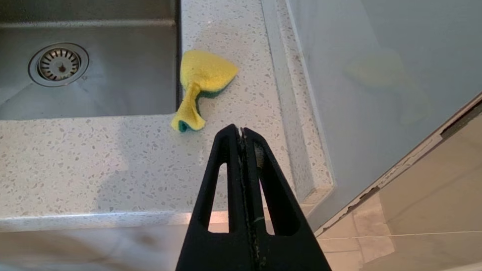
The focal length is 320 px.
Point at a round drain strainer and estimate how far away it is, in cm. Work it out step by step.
Pixel: (59, 62)
Edge pixels: (28, 69), (88, 60)
Span in pixels = √((88 − 28)² + (69 − 60)²) = 61 px
Actual span ≈ 11.4 cm
Distance = focal length × actual span ÷ span in pixels = 320 × 11.4 ÷ 61 = 59.8 cm
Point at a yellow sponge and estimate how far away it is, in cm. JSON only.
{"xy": [207, 72], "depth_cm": 29.6}
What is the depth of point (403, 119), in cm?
15.7
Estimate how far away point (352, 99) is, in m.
0.199
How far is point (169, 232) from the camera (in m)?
0.295
